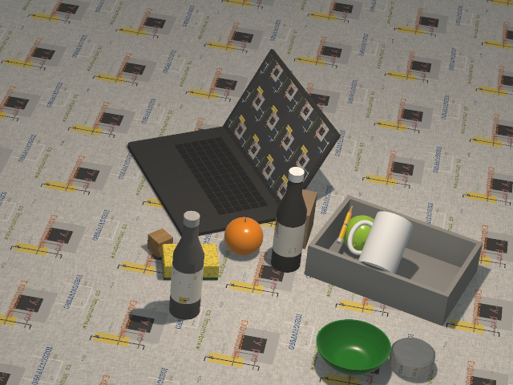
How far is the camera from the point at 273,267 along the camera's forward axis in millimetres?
3365

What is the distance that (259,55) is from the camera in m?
4.017

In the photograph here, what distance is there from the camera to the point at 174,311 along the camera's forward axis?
3.211 m

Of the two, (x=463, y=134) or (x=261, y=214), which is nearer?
(x=261, y=214)

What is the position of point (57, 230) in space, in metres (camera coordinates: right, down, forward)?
(-0.408, 0.078, 3.403)

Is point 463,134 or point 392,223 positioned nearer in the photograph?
point 392,223

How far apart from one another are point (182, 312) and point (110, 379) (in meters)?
0.222

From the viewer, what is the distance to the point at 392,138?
12.398ft

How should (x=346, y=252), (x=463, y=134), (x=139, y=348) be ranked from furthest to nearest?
(x=463, y=134), (x=346, y=252), (x=139, y=348)

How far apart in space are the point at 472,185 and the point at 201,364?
86.1 cm

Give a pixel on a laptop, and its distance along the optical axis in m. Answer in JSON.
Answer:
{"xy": [240, 154], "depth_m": 3.656}

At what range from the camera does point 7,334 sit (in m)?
3.137

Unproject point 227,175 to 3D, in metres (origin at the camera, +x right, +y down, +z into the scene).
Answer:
(-0.063, -0.037, 3.587)

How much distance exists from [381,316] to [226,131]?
670mm

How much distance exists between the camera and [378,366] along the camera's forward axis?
3.093 m

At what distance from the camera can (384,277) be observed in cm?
326.7

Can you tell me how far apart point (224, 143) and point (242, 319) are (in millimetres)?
580

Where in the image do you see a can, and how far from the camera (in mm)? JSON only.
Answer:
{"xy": [412, 358], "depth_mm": 3127}

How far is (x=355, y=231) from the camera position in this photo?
3.320 m
